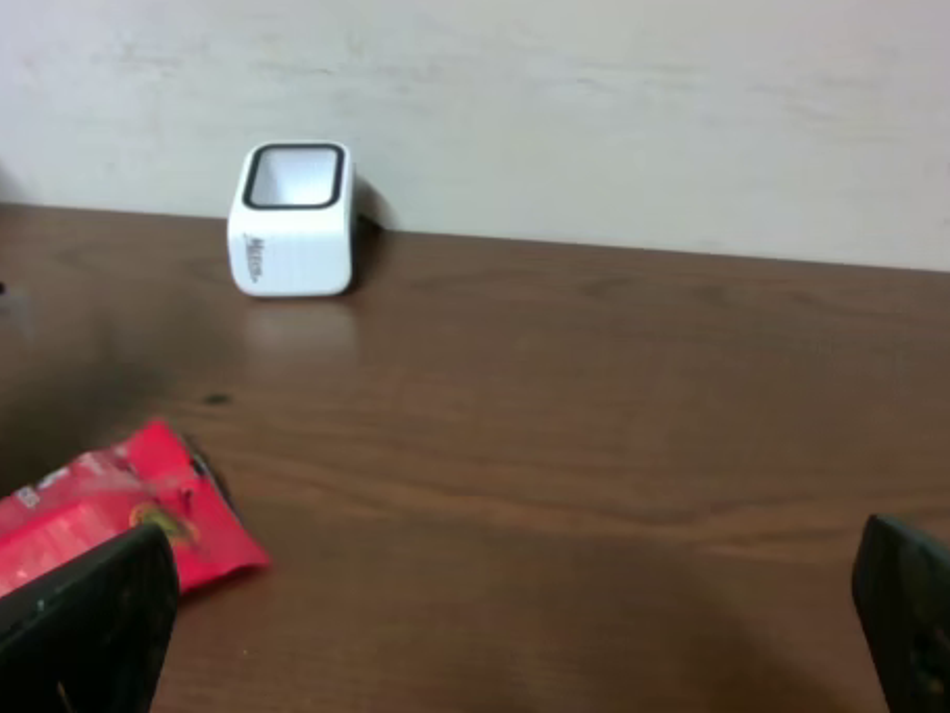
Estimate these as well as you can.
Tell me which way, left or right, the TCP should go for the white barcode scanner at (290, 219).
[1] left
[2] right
1
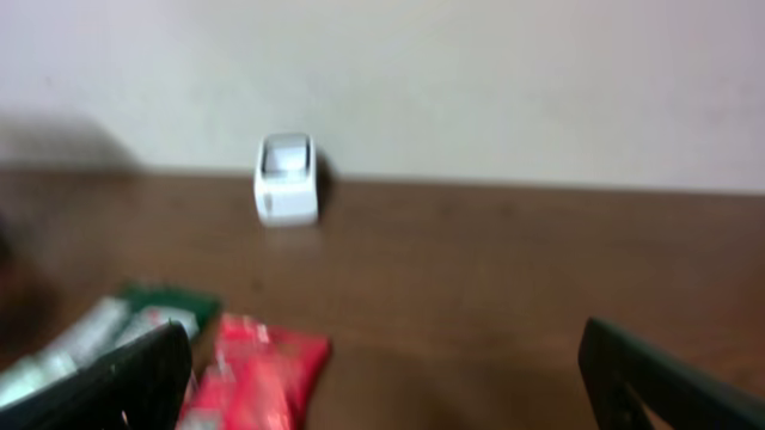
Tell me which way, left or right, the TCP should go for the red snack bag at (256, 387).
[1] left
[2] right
1
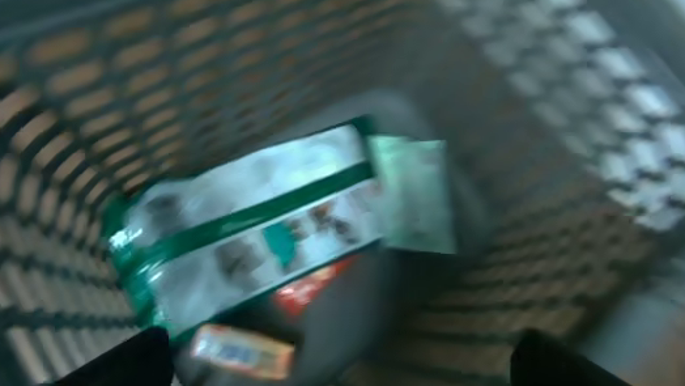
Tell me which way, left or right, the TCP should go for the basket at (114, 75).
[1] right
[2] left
2
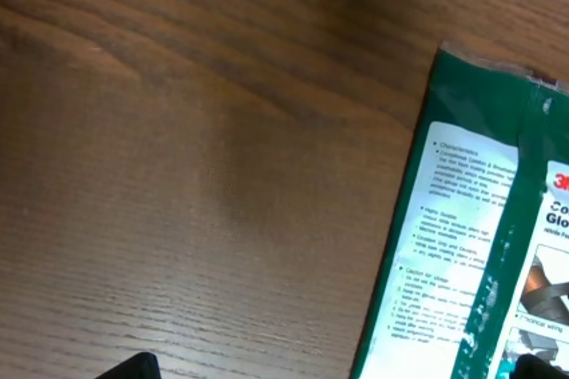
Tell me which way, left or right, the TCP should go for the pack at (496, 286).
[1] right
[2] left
1
